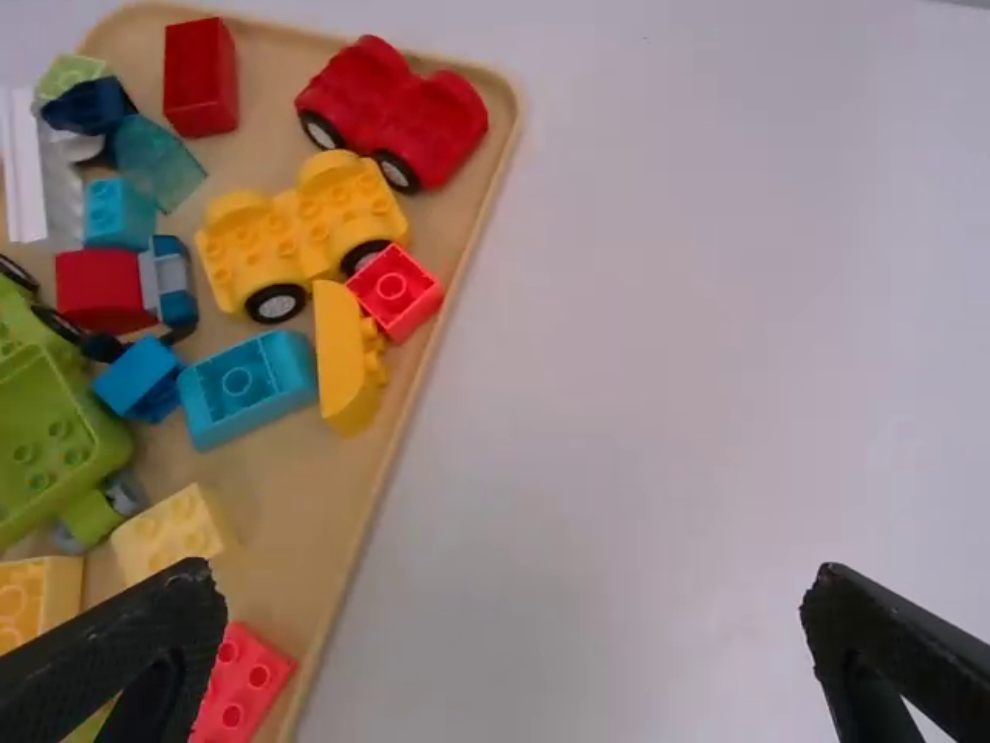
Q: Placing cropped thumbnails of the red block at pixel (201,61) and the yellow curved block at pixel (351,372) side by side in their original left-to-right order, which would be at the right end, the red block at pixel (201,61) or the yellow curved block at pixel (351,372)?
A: the yellow curved block
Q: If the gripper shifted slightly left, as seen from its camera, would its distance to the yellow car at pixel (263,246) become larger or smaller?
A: smaller
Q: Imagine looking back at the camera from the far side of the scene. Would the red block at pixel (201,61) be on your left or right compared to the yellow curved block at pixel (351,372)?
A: right
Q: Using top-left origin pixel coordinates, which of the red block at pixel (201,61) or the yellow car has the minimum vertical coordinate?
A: the red block
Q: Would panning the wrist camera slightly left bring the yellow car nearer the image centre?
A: yes
